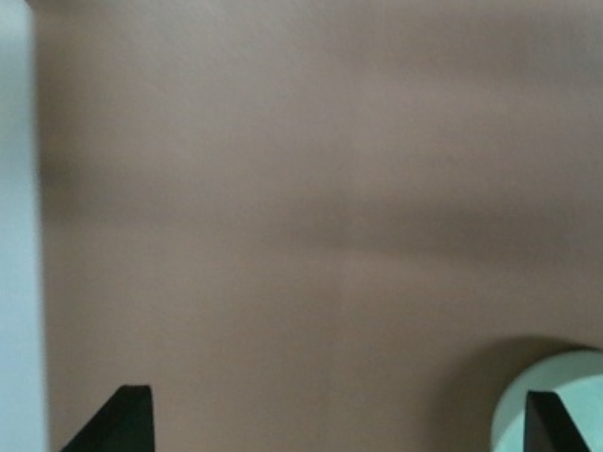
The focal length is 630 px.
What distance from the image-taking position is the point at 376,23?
300mm

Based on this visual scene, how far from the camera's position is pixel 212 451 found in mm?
386

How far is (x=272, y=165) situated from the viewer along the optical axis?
0.328 meters

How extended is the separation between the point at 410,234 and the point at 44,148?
19.3 centimetres

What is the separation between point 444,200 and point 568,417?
0.664 ft

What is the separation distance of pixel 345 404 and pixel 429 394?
0.161 feet

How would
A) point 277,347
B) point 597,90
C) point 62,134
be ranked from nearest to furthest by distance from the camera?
point 597,90, point 62,134, point 277,347

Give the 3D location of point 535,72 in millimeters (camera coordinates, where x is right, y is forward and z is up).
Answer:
(117, 300, 77)

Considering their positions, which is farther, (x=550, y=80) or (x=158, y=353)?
(x=158, y=353)

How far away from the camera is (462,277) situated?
13.33 inches

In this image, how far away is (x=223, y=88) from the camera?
31.7cm

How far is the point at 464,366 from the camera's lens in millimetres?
356

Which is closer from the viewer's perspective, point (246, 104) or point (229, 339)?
point (246, 104)

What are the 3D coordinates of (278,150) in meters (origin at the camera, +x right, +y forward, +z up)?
(-0.011, 0.325, 0.039)

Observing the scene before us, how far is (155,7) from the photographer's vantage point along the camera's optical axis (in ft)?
1.010

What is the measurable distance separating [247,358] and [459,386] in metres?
0.121

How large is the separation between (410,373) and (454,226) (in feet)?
0.297

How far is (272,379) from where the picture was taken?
368mm

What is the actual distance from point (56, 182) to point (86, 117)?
39 millimetres

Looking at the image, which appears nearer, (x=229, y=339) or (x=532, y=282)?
(x=532, y=282)

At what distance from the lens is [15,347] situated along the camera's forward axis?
33.7 centimetres

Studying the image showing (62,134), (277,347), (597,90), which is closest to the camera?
(597,90)

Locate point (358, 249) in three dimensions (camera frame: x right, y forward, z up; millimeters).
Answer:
(31, 338, -12)
